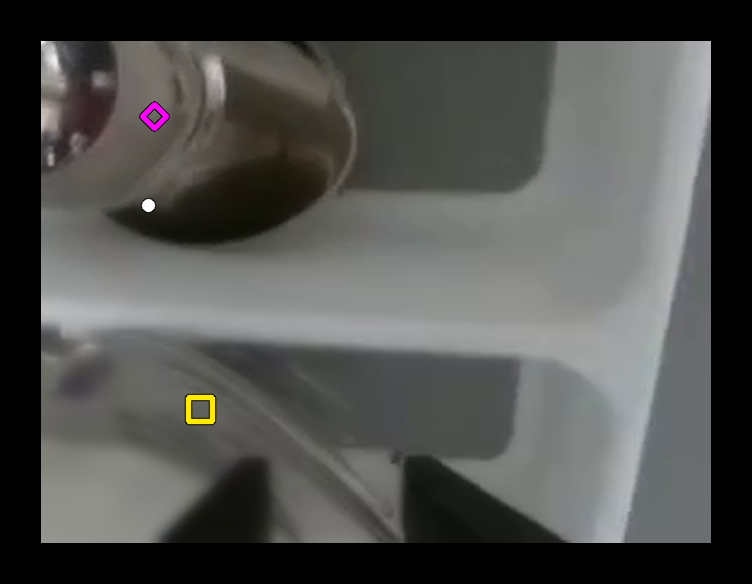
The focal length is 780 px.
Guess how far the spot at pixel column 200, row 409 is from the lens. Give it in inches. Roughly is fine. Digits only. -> 6
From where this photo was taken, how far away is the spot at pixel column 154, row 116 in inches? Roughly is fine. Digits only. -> 4
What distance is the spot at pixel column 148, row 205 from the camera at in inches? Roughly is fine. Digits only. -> 5
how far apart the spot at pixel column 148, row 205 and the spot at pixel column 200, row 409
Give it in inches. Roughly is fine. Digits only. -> 2
